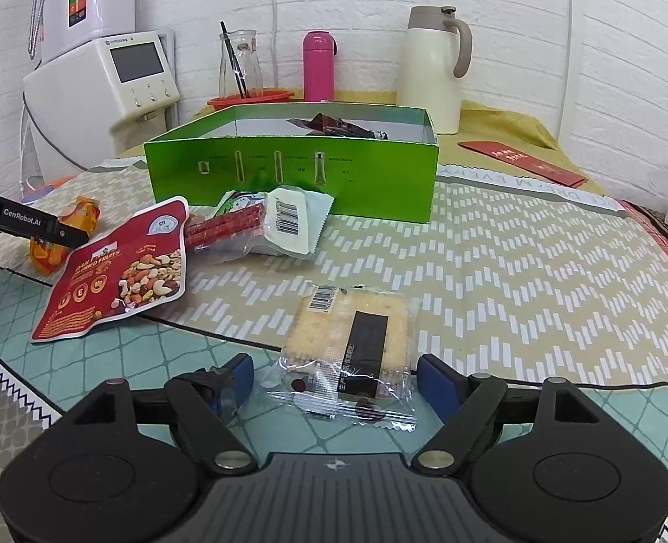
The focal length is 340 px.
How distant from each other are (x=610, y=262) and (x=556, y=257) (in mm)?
67

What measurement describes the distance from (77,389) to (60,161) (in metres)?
0.92

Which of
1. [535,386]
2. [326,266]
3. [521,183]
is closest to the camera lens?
[535,386]

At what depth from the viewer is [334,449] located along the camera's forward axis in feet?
0.42

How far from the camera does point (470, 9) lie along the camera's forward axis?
0.54m

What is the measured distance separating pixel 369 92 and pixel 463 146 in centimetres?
29.1

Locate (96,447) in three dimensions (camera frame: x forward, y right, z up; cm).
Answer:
(5.0, -4.7, -3.4)

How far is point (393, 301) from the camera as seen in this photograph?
0.602ft

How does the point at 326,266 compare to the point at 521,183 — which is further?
the point at 521,183

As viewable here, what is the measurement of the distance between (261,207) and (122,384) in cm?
16.1

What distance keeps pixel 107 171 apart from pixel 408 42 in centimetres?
59.3

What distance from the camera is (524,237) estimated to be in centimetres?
27.1

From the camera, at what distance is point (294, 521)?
0.04m

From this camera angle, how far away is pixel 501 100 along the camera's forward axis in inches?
25.00

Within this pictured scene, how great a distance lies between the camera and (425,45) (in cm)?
52.5

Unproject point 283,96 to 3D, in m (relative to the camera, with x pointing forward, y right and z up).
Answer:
(0.629, -0.101, 0.351)

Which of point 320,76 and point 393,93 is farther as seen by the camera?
point 393,93

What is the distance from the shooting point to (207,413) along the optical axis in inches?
2.81

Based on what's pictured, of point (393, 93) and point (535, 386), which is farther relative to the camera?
point (393, 93)

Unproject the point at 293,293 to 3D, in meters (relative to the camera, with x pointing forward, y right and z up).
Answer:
(0.214, -0.025, -0.014)

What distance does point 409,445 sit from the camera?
130 mm

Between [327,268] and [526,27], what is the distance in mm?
731

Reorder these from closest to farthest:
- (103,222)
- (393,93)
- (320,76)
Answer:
(103,222), (320,76), (393,93)
